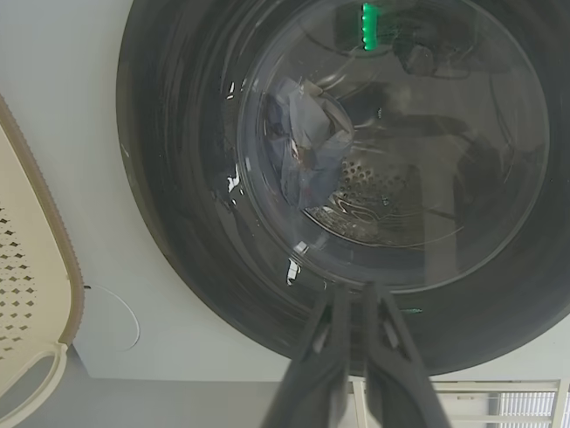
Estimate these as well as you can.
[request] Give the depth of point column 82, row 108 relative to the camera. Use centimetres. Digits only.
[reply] 42.7
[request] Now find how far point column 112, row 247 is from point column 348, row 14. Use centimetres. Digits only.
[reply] 34.1
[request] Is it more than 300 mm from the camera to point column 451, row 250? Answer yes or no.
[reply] Yes.
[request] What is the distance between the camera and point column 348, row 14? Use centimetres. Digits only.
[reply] 35.4
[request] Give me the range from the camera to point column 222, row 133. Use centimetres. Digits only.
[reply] 39.7
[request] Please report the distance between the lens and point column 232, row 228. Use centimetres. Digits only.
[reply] 41.7
